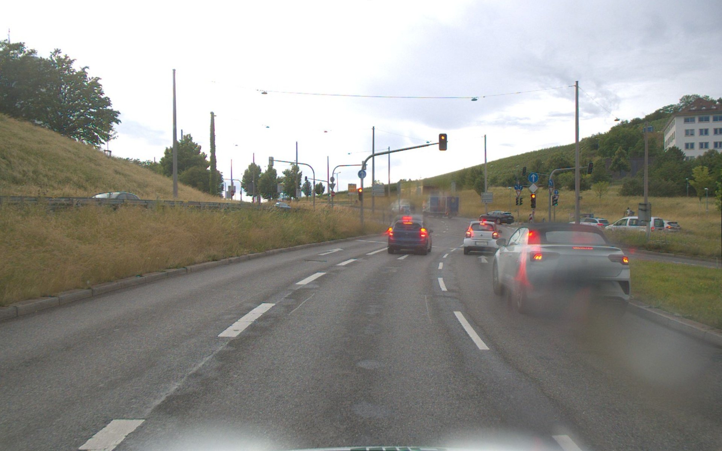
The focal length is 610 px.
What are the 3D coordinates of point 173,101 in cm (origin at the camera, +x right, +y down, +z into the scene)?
(-1566, -930, 4923)

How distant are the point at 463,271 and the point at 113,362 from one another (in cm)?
1288

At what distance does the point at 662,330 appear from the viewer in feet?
29.1

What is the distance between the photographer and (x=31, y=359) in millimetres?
6314

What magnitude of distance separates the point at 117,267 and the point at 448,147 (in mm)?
29582

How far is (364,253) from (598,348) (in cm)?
1782

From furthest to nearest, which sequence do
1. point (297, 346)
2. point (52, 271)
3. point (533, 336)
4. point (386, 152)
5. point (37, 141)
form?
point (37, 141) → point (386, 152) → point (52, 271) → point (533, 336) → point (297, 346)

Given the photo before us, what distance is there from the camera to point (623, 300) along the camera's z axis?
9.58m

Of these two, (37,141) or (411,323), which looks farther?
(37,141)

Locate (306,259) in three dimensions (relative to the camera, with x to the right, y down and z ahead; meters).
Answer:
(-2.14, 1.27, 21.48)

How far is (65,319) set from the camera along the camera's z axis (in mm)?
8781

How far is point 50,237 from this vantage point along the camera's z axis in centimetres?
1180

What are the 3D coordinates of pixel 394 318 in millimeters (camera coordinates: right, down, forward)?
(424, 1427, 9363)

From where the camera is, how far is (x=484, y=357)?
6843 mm

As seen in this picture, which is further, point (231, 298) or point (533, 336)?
point (231, 298)

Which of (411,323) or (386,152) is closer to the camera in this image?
(411,323)

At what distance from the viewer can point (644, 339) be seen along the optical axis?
27.1ft

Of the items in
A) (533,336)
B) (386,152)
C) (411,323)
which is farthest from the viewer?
(386,152)

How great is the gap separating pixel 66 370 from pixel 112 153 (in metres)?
59.1

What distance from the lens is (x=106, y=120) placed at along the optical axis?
196 ft

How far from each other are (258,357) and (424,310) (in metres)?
4.28

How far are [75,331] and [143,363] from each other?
215 centimetres

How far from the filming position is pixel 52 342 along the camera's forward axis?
7.13 metres
